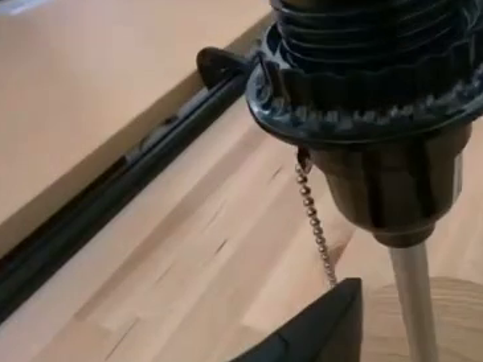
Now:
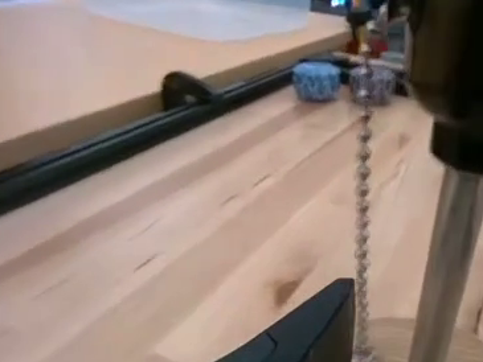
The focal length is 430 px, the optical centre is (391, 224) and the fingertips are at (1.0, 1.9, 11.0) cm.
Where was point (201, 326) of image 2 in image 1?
[272, 299]
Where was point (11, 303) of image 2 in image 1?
[137, 293]
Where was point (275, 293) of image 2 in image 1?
[326, 259]
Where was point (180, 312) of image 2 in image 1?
[255, 288]
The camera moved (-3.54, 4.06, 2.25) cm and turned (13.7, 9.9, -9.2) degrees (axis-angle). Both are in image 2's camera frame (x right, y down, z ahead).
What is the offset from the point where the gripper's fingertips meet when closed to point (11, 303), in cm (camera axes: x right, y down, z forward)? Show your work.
In image 1: (137, 293)
Lens distortion: small
With the camera's turn undone = (137, 293) rotated by (-13.7, -9.9, 9.2) degrees = (-17, 364)
Parallax in y = 364 - 303 = 61 px
Pixels from centre = 364 - 224 = 140 px
Depth = (focal length * move down - pixels from centre * move ahead) / parallax = (430 * 4.06 - 140 * 2.25) / 61 = (1745.8 - 315) / 61 = 1430.8 / 61 = 23.5 cm
Right of the camera ~ -21.1 cm
Down from the camera ~ 4.4 cm
Offset = (right, down, depth) - fingertips = (-21.1, 4.4, 23.5) - (1.0, 1.9, 11.0) = (-22.1, 2.5, 12.5) cm
Would the fingertips close on that exact spot? no
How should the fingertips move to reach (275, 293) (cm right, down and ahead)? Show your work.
In image 1: (326, 259)
Lens distortion: small
With the camera's turn undone = (326, 259) rotated by (-13.7, -9.9, 9.2) degrees = (228, 352)
Parallax in y = 352 - 293 = 59 px
Pixels from centre = 352 - 224 = 128 px
Depth = (focal length * move down - pixels from centre * move ahead) / parallax = (430 * 4.06 - 128 * 2.25) / 59 = (1745.8 - 288) / 59 = 1457.8 / 59 = 24.7 cm
Right of the camera = (x - centre x) * depth / focal length = (275 - 391) * 24.7 / 430 = -6.7 cm
Down from the camera = (y - centre y) * depth / focal length = (293 - 224) * 24.7 / 430 = 4.0 cm
Offset = (right, down, depth) - fingertips = (-6.7, 4.0, 24.7) - (1.0, 1.9, 11.0) = (-7.7, 2.1, 13.7) cm
Would the fingertips close on that exact spot? no
